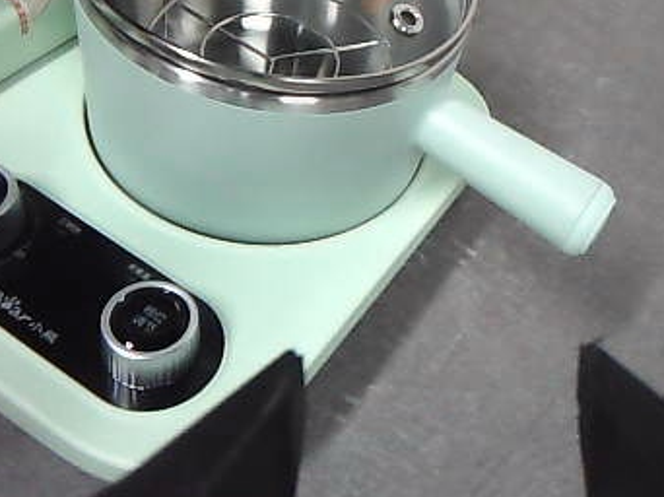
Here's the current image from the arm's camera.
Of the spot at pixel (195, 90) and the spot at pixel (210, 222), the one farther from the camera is the spot at pixel (210, 222).
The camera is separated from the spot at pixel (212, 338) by 13.4 inches.
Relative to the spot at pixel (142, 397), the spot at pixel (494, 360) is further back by 3.8 inches.
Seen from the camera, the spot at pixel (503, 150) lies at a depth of 13.2 inches.
